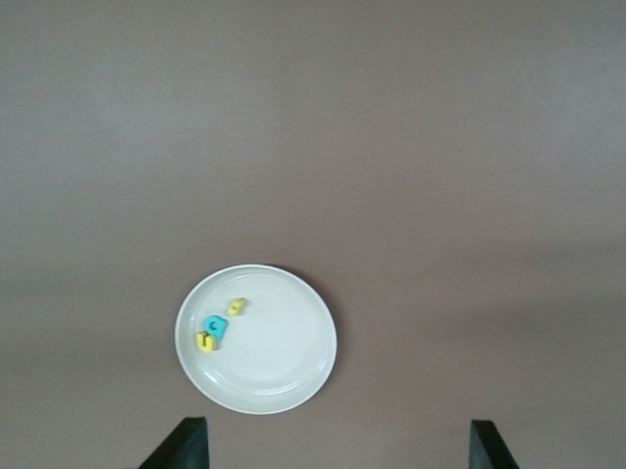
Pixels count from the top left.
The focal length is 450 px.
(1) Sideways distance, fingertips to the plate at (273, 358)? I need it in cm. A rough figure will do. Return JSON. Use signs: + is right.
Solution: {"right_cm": -11}
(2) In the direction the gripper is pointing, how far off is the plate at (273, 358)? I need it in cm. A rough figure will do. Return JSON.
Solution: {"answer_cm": 41}
